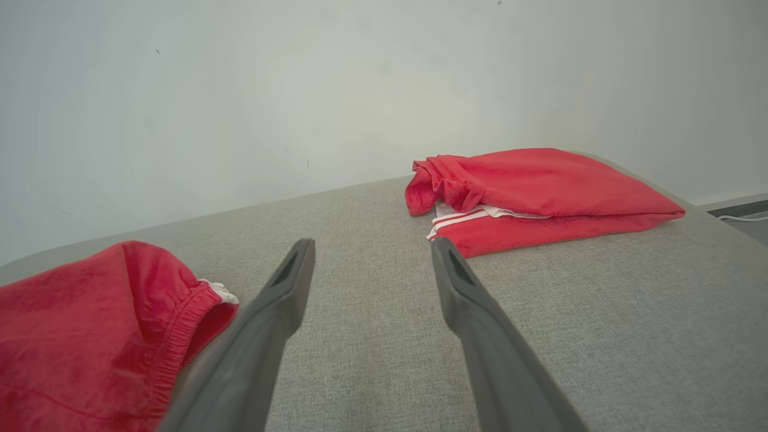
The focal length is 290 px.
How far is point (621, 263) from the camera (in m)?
0.211
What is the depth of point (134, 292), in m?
0.184
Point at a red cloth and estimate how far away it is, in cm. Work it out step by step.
Location: (545, 182)
Edge pixels: (408, 209), (654, 190)
Apparent span = sqrt((654 - 408)^2 + (209 - 190)^2) = 247 px
True span: about 21.4 cm
Depth = focal length * true span / apparent span = 290 * 21.4 / 247 = 25.1 cm
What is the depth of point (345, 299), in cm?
22.3
